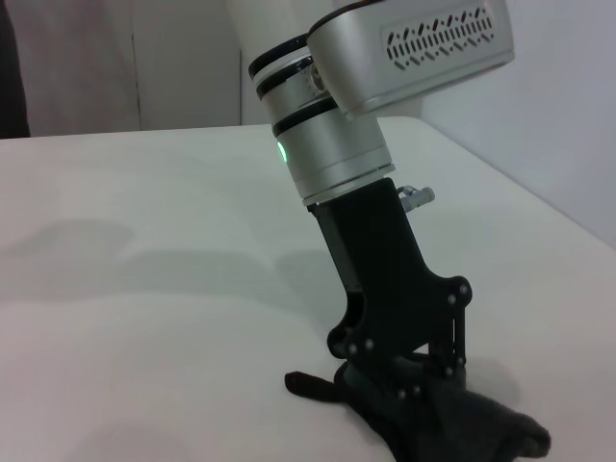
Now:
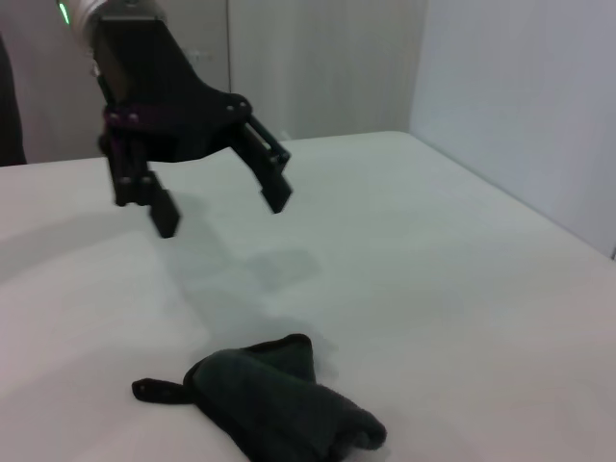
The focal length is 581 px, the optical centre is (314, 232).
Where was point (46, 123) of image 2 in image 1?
[55, 98]
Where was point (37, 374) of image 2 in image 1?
[41, 346]
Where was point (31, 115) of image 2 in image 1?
[39, 88]
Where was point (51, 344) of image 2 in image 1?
[56, 316]
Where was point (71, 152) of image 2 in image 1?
[79, 128]
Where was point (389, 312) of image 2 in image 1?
hidden
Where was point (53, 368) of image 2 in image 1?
[58, 340]
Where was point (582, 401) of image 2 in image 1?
[586, 393]
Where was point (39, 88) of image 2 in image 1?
[49, 61]
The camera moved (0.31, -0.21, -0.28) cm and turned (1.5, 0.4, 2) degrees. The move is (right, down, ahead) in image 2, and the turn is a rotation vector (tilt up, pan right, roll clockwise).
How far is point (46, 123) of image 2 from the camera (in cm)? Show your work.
Same point in image 1: (55, 98)
Lens distortion: small
With the camera's turn undone = (55, 98) rotated by (-1.5, -0.4, -2) degrees = (47, 123)
Disparity in x = 47 - 46 = 1 px, too small to triangulate
Depth by eye: about 171.2 cm
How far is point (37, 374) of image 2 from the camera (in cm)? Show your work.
Same point in image 1: (41, 346)
Lens distortion: small
With the camera's turn undone = (41, 346) rotated by (-1.5, -0.4, -2) degrees = (39, 372)
Disparity in x = 39 - 37 = 2 px, too small to triangulate
Depth by eye: about 39.4 cm
